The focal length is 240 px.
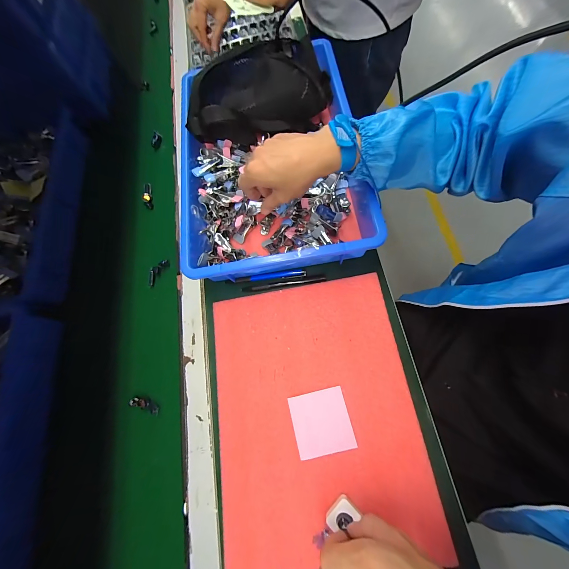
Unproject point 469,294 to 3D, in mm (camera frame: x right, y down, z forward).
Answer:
(251, 13, 328)

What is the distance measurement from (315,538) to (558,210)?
0.42m

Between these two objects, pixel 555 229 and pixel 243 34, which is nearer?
pixel 555 229

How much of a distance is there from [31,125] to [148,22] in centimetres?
42.7

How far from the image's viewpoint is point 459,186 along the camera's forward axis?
32.2 cm

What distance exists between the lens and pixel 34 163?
17.24 inches

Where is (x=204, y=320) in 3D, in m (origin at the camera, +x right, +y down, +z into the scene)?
(-0.133, 0.059, 0.399)

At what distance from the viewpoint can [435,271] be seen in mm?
1102

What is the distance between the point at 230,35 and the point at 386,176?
597 millimetres

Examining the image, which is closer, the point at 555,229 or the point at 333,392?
the point at 555,229

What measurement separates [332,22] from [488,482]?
851 millimetres

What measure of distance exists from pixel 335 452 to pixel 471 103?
445mm

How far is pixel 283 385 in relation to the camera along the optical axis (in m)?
0.34

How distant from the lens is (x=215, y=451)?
1.104 ft

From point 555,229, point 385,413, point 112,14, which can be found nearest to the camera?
point 555,229

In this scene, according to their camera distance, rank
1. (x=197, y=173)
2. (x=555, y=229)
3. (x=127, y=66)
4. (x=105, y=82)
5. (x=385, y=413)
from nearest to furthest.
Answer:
(x=555, y=229) → (x=385, y=413) → (x=197, y=173) → (x=105, y=82) → (x=127, y=66)

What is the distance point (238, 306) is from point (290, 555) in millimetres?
310

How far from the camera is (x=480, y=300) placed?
0.29 metres

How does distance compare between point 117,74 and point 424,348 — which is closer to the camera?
point 424,348

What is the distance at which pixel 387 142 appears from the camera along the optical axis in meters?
0.26

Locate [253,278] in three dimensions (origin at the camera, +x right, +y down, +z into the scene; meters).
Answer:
(-0.053, -0.011, 0.405)

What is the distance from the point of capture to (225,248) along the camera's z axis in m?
0.40

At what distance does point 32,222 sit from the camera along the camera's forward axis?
402 mm
